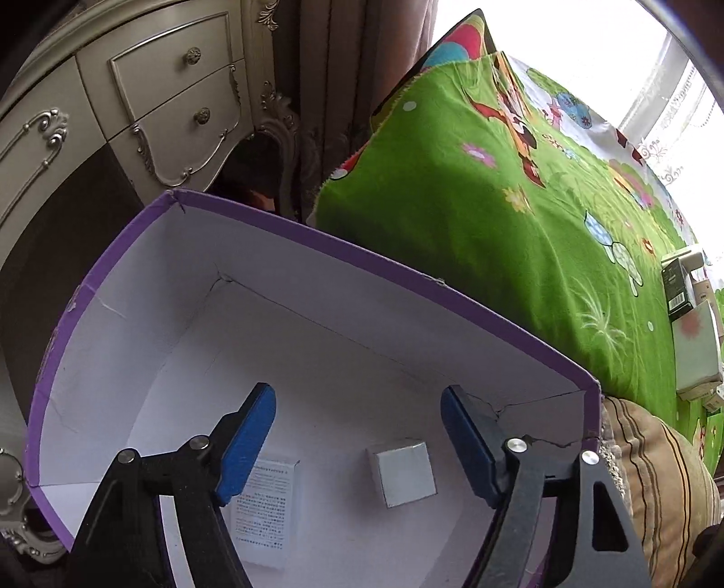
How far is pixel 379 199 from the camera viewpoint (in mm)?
148

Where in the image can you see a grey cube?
(402, 473)

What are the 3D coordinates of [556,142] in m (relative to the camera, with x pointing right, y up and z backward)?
(0.281, 0.240, -0.261)

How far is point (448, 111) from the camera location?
0.140 meters

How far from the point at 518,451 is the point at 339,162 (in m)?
0.669

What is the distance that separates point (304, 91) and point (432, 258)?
518 mm

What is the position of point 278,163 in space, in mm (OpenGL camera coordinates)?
(-191, 367, -596)

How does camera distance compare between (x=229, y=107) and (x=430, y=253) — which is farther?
(x=229, y=107)

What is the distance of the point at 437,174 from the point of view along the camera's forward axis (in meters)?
0.136

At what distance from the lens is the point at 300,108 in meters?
0.464

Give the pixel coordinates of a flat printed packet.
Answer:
[265, 511]

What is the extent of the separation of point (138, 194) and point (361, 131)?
0.471m

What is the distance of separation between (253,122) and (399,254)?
50.5cm

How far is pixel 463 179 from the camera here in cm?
13.4

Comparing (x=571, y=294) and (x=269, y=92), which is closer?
(x=571, y=294)

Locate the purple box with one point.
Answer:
(316, 235)

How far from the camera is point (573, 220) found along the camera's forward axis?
174 millimetres

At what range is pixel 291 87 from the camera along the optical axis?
418mm

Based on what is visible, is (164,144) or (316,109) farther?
(316,109)

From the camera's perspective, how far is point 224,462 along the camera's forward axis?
6.3 centimetres
